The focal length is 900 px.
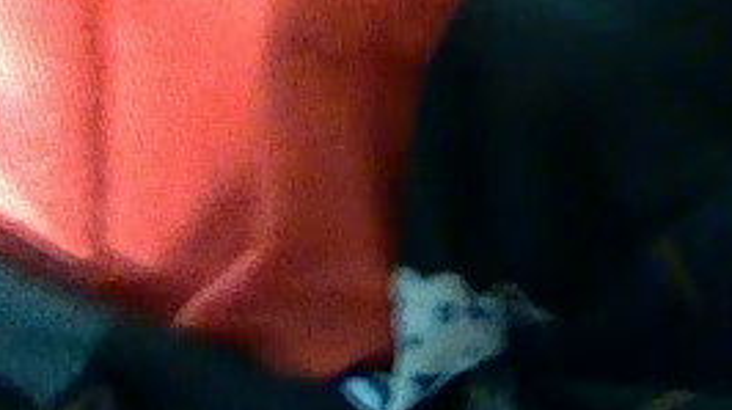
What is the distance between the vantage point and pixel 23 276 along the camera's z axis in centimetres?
9.6

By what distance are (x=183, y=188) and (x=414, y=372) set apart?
0.101ft

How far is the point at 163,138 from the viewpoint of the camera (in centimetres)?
9.6

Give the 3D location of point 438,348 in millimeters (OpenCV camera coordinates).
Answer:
(7, 14, 93)

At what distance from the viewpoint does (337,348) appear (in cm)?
9.7

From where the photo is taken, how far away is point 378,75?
9.6cm

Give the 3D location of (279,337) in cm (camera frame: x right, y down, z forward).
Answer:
(-0.9, 1.4, 9.6)

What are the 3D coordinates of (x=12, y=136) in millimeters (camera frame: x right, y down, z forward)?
(-40, -8, 97)

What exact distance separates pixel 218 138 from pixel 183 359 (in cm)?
2.3

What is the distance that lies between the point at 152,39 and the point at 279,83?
0.053ft

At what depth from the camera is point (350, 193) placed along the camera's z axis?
95 mm

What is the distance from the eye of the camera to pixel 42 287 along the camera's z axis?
0.313ft

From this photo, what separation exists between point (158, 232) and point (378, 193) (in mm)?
24

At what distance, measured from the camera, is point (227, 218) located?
0.095m

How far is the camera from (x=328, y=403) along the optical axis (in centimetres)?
9.4

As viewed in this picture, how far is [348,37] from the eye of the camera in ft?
0.308
